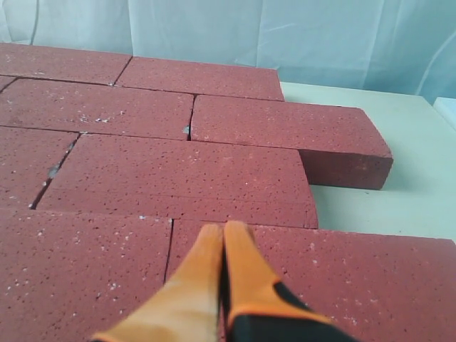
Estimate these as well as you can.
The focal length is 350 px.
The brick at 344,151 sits thirty-two centimetres from the gripper's fingertips.
